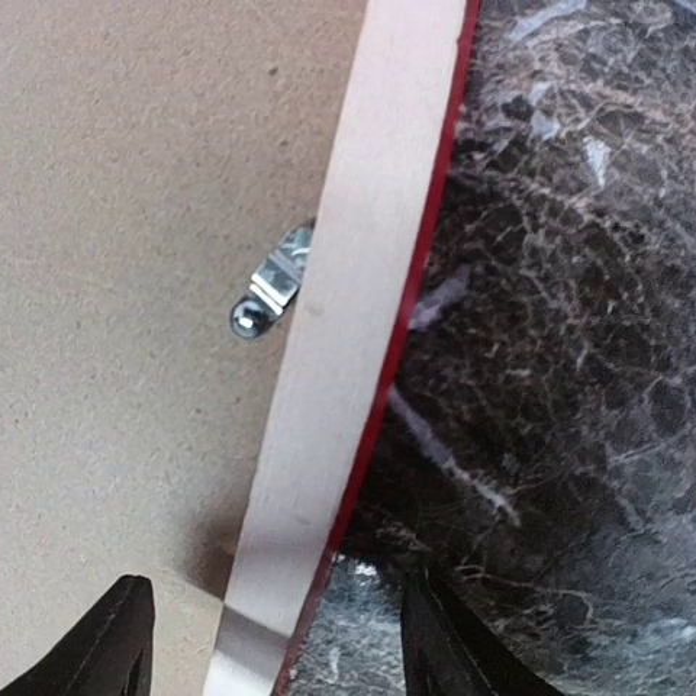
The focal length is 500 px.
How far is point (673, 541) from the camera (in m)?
0.073
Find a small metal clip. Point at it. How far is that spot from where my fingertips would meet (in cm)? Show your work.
Where the fingertips would meet: at (278, 601), depth: about 9.4 cm
Small metal clip: at (279, 276), depth: about 8.9 cm
Forward = object depth - fingertip depth = 8.9 - 9.4 = -0.5 cm
Right of the fingertips: about 0.0 cm
Down from the fingertips: about -6.5 cm
Distance = sqrt(forward^2 + right^2 + down^2) = sqrt((-0.5)^2 + 0.0^2 + (-6.5)^2) = 6.5 cm
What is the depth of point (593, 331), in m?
0.077
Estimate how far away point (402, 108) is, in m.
0.078
